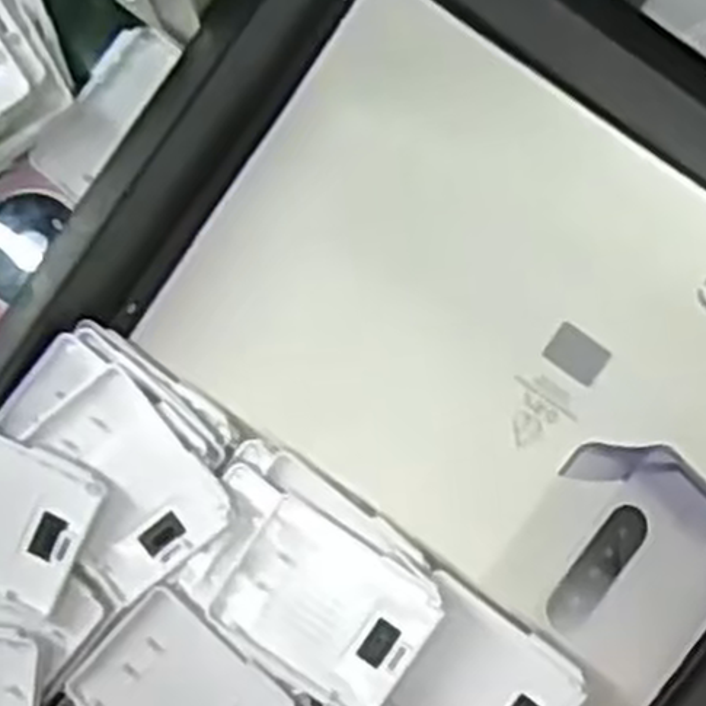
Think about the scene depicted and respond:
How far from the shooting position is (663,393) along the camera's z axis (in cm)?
54.6

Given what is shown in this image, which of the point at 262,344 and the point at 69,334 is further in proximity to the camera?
the point at 262,344

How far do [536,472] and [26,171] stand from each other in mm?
280

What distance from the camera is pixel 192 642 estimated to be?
19.37 inches

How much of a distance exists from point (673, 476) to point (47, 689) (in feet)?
1.001

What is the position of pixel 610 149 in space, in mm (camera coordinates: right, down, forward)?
(119, -92, 557)

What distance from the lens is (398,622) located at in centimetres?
48.8

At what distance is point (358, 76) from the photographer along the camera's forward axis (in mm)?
572

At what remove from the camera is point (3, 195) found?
0.554 metres

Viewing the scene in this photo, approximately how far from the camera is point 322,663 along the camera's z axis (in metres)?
0.488

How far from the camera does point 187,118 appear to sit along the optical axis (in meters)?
0.533

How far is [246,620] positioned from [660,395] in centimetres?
22.2

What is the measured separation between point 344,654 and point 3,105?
0.283 m

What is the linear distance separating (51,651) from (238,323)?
182mm

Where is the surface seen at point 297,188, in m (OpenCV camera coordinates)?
(-0.027, -0.077, 0.577)

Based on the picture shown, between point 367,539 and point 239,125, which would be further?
point 239,125

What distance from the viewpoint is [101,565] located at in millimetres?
496

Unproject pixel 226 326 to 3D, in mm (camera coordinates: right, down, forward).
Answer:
(-62, -11, 569)

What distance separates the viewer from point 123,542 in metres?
0.500

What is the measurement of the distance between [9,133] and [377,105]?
0.560 ft

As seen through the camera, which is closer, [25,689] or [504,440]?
[25,689]
